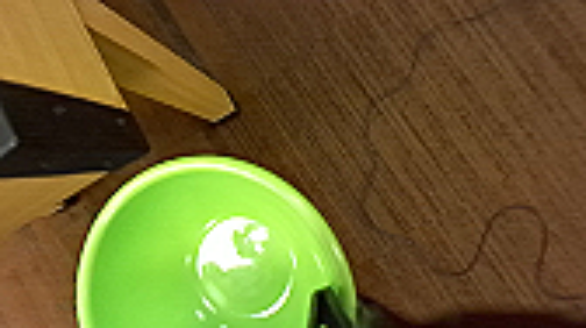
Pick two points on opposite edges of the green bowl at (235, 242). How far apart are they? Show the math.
Physical span ≈ 14.7 cm
Edges: (85, 242), (336, 242)
Span in pixels = 336 - 85 = 251 px
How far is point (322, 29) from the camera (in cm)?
90.9
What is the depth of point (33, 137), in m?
0.182
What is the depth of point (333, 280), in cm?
17.2
